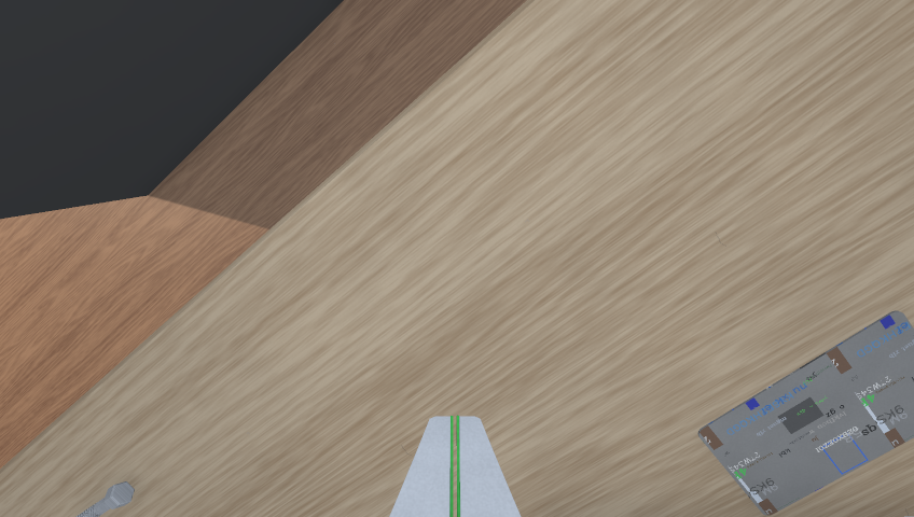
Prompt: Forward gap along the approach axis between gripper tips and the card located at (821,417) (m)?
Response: About 0.03 m

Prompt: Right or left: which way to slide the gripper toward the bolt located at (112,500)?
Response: Left

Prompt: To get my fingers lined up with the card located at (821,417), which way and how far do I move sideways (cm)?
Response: Right by 15 cm

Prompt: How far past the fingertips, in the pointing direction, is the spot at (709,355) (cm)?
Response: About 4 cm

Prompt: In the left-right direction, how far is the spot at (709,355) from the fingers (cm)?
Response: Right by 10 cm

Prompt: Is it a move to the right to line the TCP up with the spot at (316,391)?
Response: No

